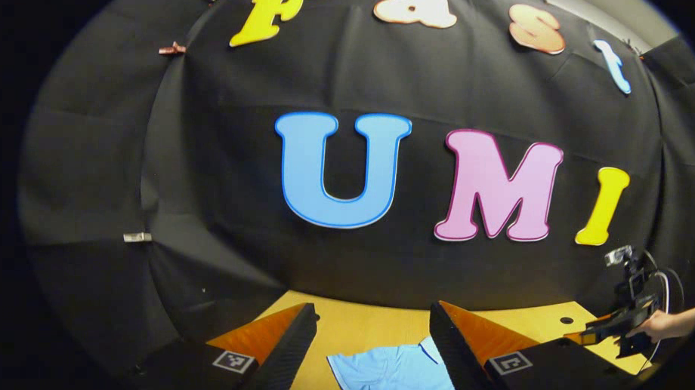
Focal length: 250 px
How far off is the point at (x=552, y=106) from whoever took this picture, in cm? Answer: ~45.3 centimeters
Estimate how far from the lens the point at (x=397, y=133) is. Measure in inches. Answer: ~21.3 inches
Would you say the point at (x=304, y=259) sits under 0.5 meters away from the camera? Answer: No
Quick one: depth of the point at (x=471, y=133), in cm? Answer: ~51.3 centimeters
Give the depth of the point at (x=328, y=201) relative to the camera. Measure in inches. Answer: ~24.0 inches
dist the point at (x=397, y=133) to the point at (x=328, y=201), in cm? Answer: ~25.1 centimeters
